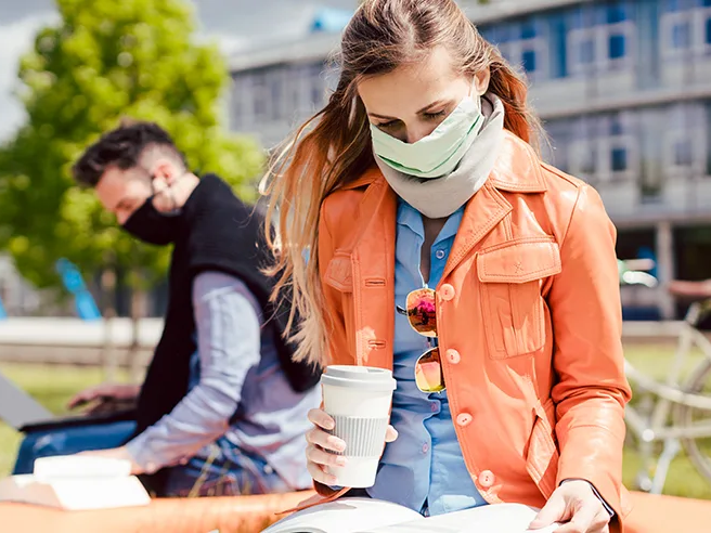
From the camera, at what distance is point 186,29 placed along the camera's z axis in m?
11.9

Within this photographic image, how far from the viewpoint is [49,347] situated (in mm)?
18574

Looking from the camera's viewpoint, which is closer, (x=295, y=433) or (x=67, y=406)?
(x=295, y=433)

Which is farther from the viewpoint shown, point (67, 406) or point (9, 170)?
point (9, 170)

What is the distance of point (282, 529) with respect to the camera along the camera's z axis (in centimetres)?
173

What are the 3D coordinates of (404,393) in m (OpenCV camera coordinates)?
(0.10, 0.25, 1.86)

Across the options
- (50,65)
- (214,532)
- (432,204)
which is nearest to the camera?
(432,204)

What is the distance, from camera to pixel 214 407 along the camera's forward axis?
2.87 meters

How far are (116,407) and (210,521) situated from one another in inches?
63.1

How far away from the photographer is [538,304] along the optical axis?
180cm

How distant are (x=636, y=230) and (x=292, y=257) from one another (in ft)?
97.2

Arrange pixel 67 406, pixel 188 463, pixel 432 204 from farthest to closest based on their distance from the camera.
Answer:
pixel 67 406 → pixel 188 463 → pixel 432 204

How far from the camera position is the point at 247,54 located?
38.4 m

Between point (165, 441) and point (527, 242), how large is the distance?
1499mm

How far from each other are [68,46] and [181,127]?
5.27 feet

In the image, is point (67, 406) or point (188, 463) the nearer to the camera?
point (188, 463)

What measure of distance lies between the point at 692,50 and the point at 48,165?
23.2m

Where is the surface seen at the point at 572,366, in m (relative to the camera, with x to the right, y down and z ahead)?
(0.42, 0.19, 1.79)

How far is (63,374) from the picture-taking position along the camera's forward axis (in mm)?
16239

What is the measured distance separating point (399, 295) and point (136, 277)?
405 inches

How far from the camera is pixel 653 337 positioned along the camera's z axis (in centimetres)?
1927

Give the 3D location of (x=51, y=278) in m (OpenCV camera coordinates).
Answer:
(-3.85, 0.16, 11.93)

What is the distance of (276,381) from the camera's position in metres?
3.14
